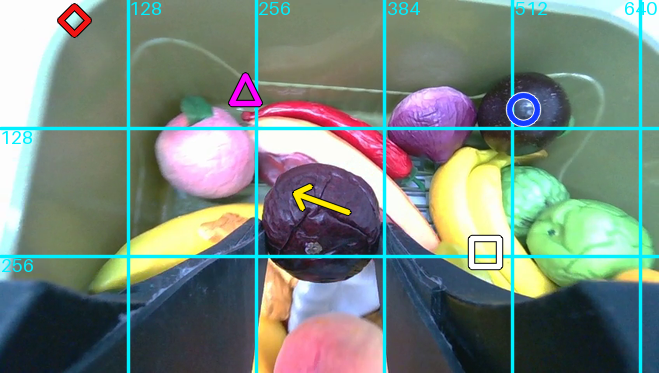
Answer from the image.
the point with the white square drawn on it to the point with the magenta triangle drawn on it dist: 23.8 cm.
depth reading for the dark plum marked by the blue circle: 24.7 cm.
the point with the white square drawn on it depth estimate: 25.3 cm.
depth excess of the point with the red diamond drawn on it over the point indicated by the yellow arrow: 4.5 cm.
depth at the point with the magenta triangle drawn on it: 29.5 cm.
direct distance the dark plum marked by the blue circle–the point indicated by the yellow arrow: 21.0 cm.
